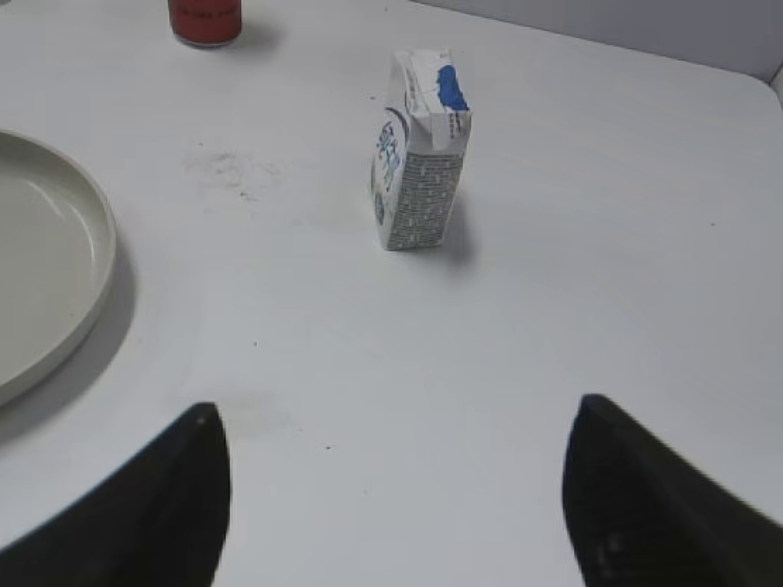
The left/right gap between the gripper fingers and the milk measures 15 mm right.
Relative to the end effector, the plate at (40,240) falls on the left.
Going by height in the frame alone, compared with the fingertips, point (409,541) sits lower.
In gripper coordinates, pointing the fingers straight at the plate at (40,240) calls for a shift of 206 mm left and 57 mm down.
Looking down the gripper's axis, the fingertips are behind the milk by 287 mm.
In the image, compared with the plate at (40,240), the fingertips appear lower.
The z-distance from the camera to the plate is 408 mm.
